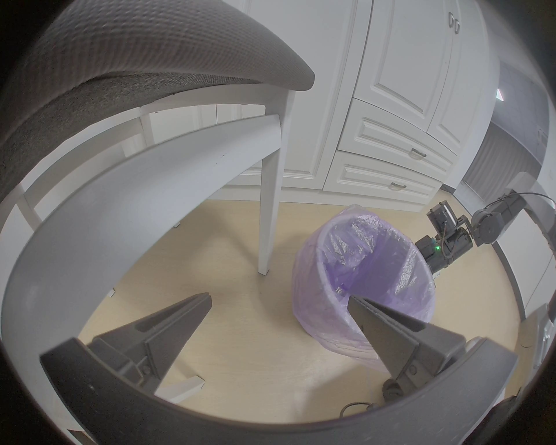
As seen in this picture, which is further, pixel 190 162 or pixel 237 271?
pixel 237 271

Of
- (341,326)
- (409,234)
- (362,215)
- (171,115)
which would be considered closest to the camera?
(341,326)

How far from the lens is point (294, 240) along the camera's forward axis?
520 mm

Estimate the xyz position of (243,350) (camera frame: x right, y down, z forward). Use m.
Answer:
(-0.078, 0.291, 0.274)

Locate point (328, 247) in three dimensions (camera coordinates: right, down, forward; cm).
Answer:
(8.1, 3.9, 23.0)

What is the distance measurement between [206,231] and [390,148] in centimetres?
76.3

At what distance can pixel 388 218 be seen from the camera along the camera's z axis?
67.8 centimetres

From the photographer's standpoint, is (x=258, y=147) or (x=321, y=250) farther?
(x=321, y=250)

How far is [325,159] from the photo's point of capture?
0.51m

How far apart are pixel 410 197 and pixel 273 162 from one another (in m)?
0.90

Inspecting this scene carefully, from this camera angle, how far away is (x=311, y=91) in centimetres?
33.9

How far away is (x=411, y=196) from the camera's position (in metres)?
0.66

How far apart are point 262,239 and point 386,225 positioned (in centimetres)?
25.5

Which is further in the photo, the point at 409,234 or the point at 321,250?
the point at 409,234

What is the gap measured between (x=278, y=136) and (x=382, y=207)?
2.669 feet

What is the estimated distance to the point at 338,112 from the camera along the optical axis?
38.4 centimetres

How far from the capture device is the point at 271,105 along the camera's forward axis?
0.14 metres

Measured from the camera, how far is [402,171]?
54.5 centimetres

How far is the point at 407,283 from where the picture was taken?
0.21 m

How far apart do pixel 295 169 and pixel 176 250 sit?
49.9cm

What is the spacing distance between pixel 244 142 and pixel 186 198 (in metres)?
0.06

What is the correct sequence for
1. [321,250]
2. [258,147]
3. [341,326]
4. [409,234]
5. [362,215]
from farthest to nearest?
[409,234]
[362,215]
[321,250]
[341,326]
[258,147]

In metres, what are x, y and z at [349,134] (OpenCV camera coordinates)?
(0.243, -0.302, 0.436)
